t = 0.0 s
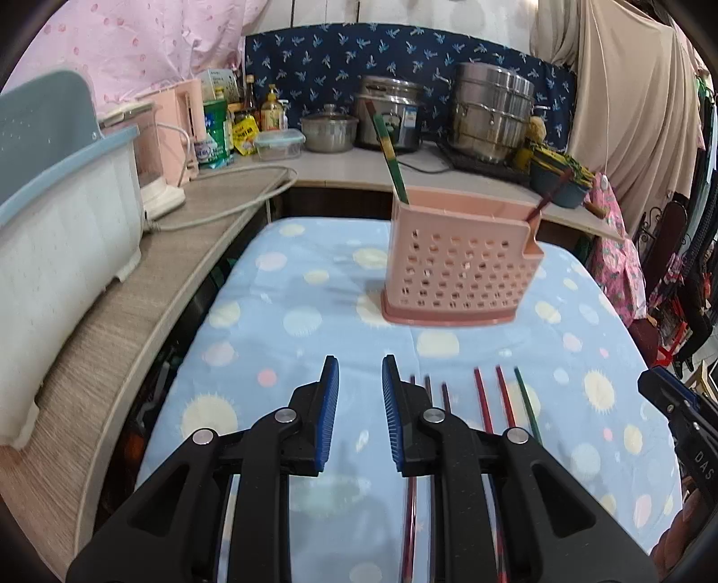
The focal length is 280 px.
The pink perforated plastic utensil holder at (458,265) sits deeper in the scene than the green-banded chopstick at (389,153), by 6.0 centimeters.
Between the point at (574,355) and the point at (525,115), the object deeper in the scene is the point at (525,115).
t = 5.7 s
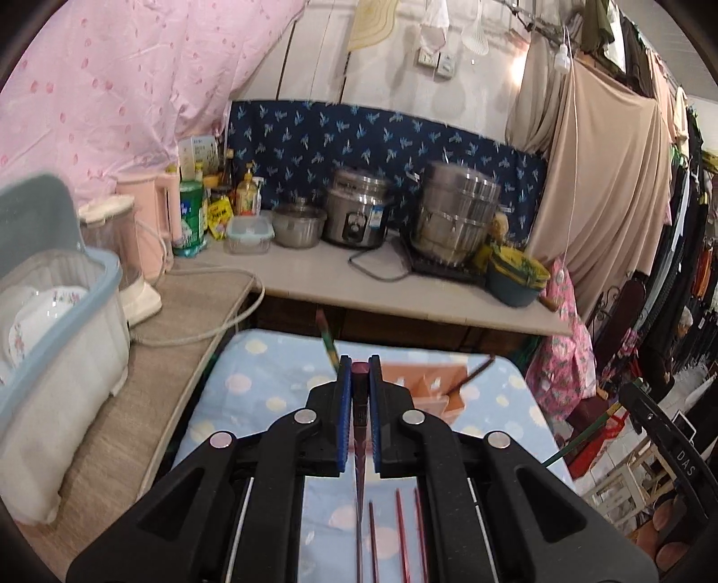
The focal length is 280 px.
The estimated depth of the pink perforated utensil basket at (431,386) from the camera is 39.0 centimeters.
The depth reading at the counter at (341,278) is 76.7 centimeters.
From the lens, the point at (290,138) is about 99.6 centimeters away.
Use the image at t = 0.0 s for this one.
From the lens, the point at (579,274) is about 43.1 centimeters away.
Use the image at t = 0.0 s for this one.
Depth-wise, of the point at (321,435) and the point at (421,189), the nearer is the point at (321,435).
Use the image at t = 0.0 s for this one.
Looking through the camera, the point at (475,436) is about 6.6 centimeters away.
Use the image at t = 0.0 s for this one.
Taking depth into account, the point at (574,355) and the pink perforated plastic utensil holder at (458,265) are 22.1 centimeters apart.
